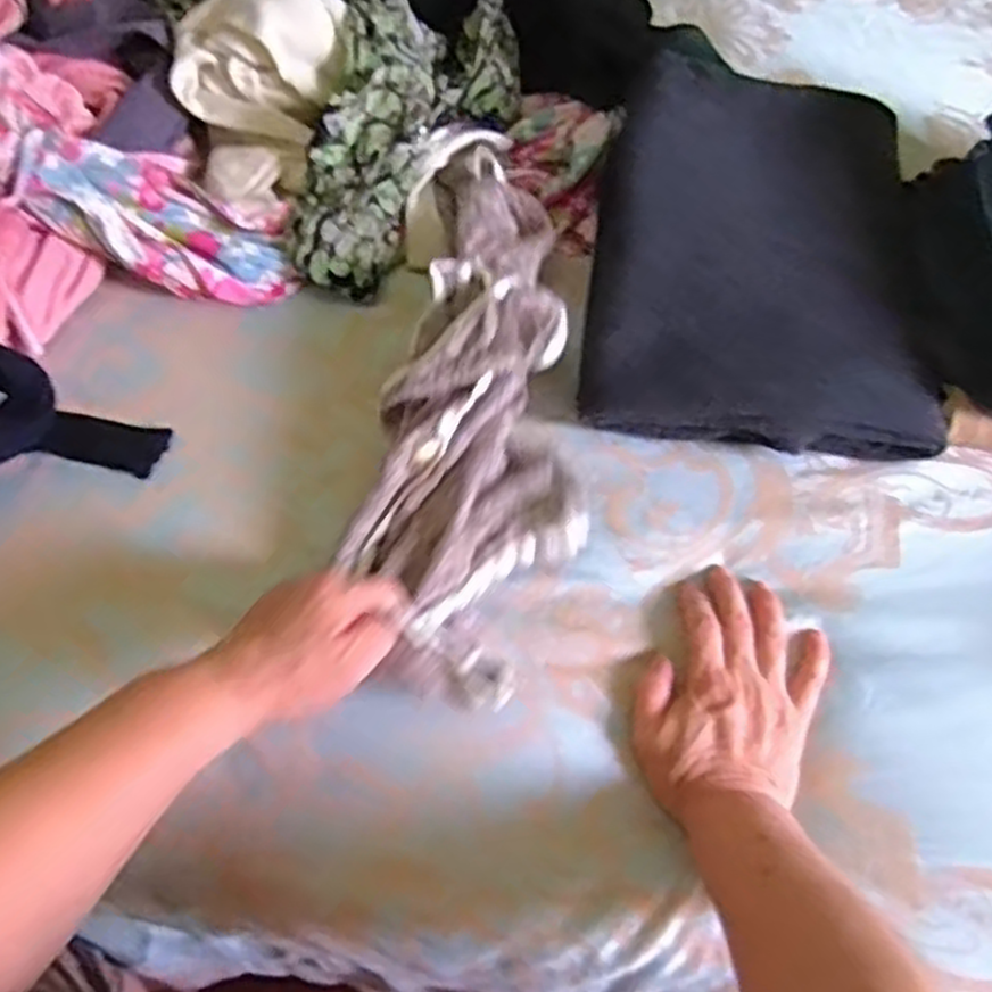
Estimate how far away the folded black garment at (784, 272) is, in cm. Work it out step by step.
Opposite edges: (683, 36), (683, 438)
True size ≈ 31.3 cm
Size in pixels = 438 − 36 = 402 px
Focal length ≈ 890 px
Depth = focal length × true size ÷ size in pixels = 890 × 31.3 ÷ 402 = 69.3 cm
